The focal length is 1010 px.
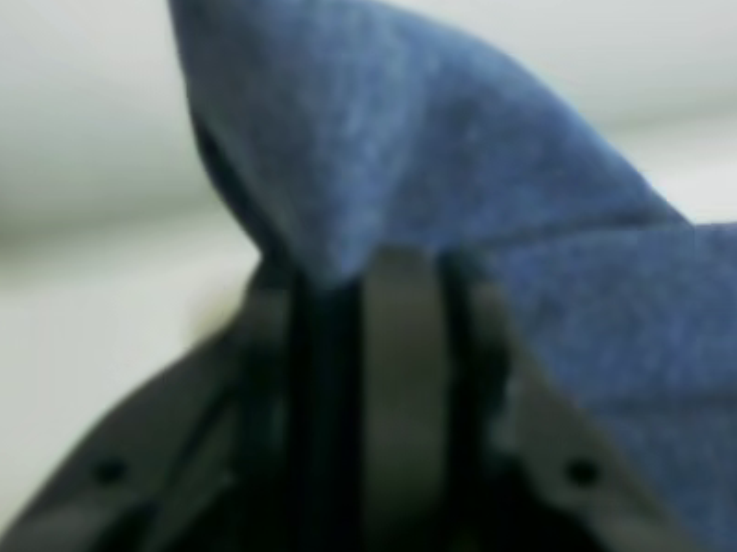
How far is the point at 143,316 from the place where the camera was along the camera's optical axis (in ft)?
1.98

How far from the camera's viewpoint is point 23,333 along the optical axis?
0.62 m

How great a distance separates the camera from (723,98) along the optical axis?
61.8 cm

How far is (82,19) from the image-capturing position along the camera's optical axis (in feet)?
1.78

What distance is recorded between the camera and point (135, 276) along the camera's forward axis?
626 millimetres

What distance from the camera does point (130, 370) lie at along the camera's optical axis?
0.58m

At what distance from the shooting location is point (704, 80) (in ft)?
1.99

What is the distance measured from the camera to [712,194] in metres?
0.56

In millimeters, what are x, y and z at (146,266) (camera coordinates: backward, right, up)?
(-631, -138, 4)

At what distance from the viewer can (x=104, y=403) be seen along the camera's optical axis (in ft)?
1.86
